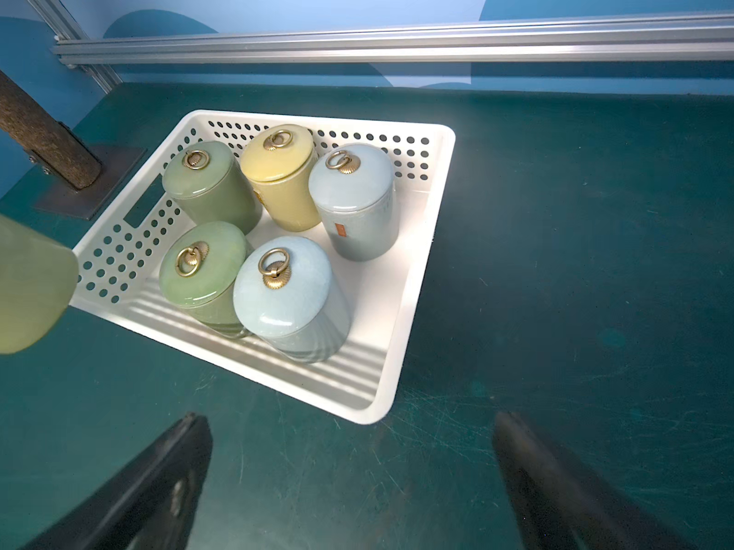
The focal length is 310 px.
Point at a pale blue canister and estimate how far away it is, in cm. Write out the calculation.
Position in the image: (289, 300)
Opposite edges: (242, 323), (337, 283)
Span in pixels = √((337 − 242)² + (323 − 283)²) = 103 px
True span ≈ 7.6 cm
Depth = focal length × true span ÷ span in pixels = 310 × 7.6 ÷ 103 = 22.9 cm
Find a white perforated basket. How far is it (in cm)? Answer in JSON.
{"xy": [350, 384], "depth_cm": 27.9}
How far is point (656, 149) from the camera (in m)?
0.344
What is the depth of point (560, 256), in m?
0.303
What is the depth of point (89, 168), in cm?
48.2
